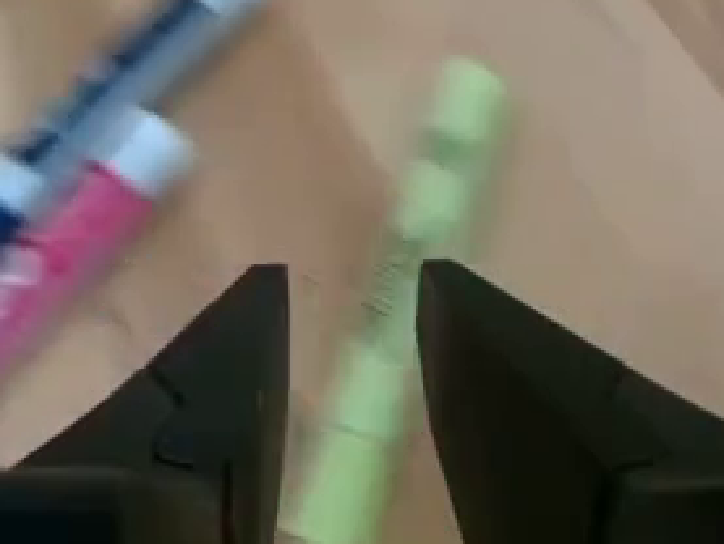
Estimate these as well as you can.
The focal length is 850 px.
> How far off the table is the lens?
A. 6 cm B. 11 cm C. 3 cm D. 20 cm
D. 20 cm
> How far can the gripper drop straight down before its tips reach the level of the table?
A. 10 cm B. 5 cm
A. 10 cm
